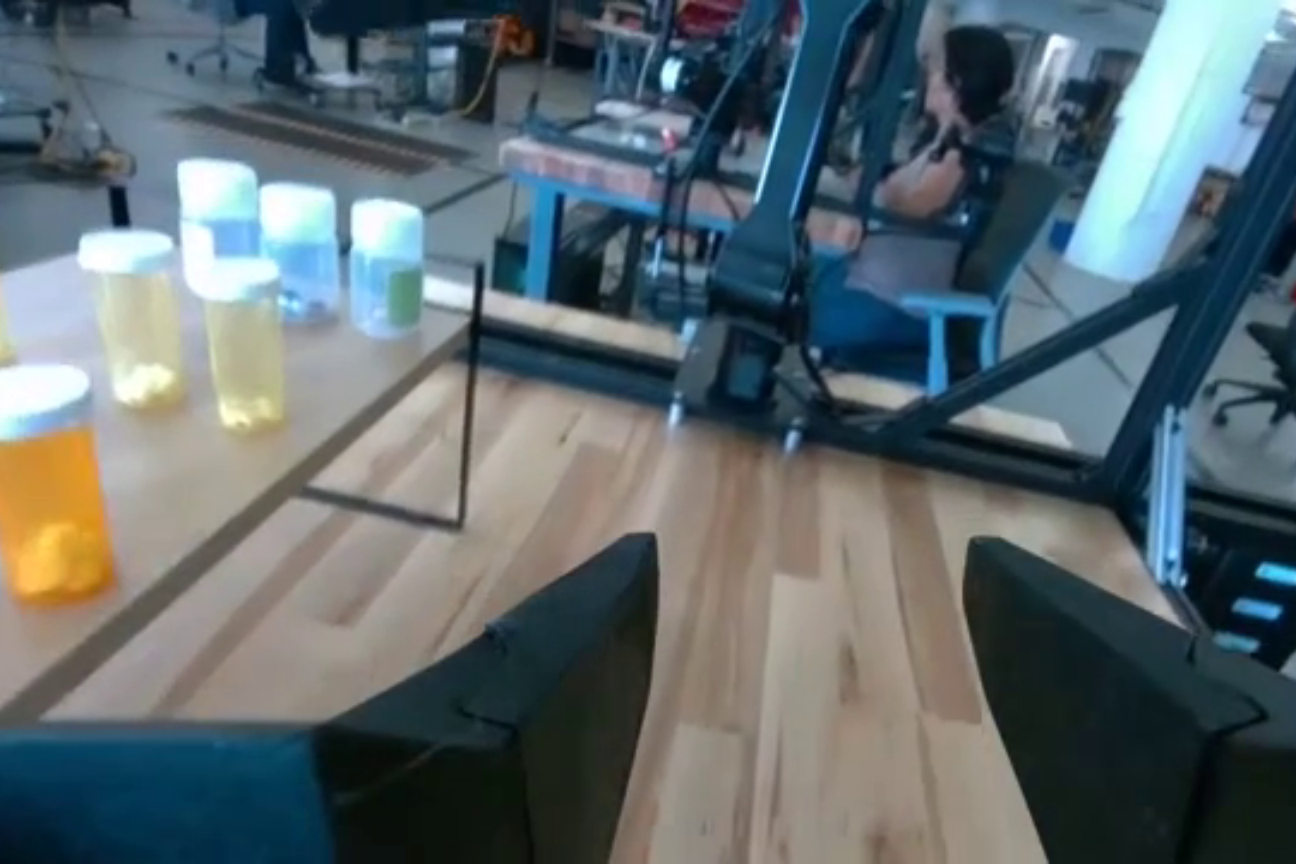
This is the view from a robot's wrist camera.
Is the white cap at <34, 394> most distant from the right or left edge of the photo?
right
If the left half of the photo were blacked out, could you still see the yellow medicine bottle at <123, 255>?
no
